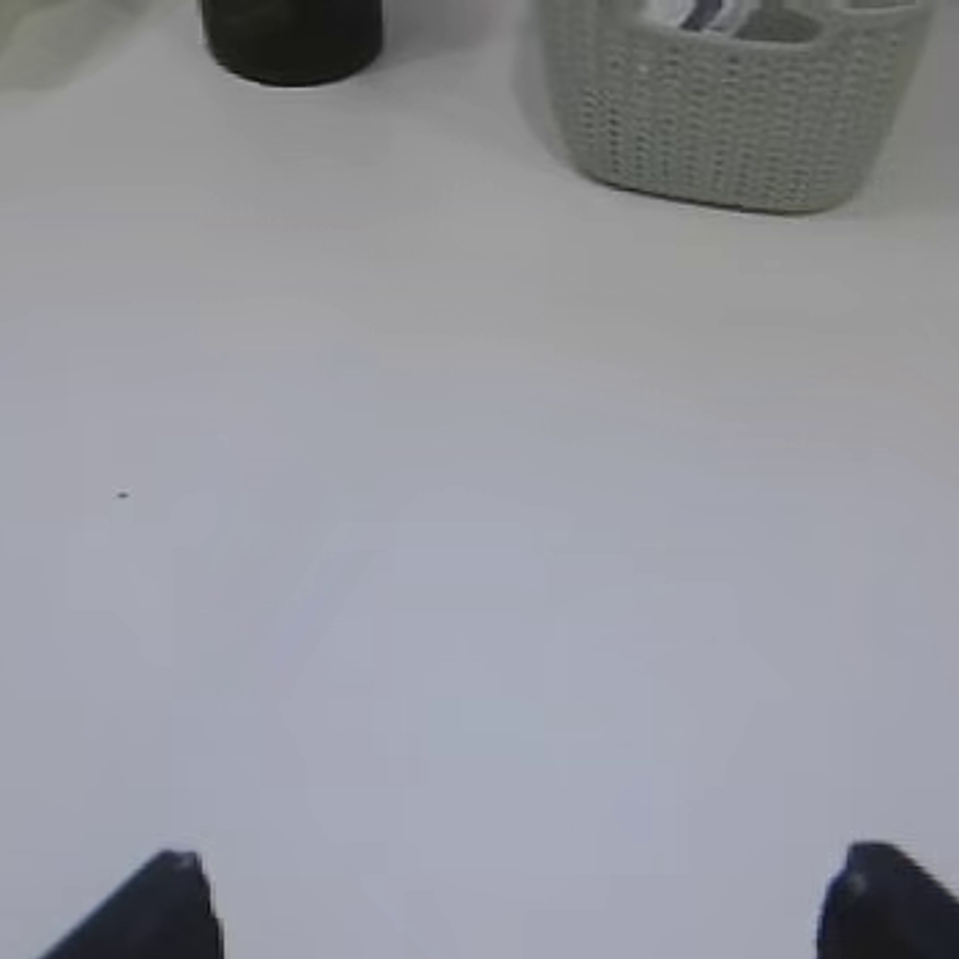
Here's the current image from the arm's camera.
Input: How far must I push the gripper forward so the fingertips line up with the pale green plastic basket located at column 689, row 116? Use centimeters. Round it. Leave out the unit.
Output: 43
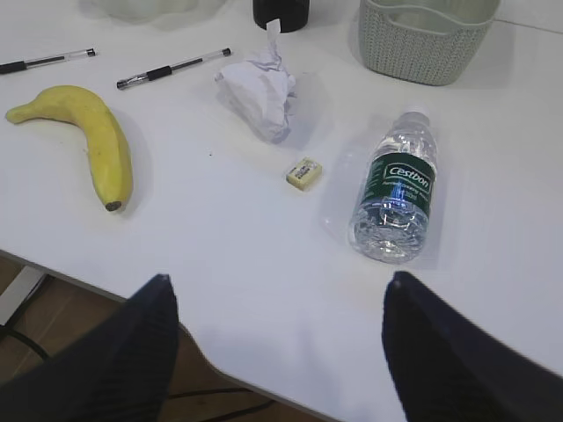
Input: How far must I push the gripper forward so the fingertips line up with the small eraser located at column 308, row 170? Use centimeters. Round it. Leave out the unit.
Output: 30
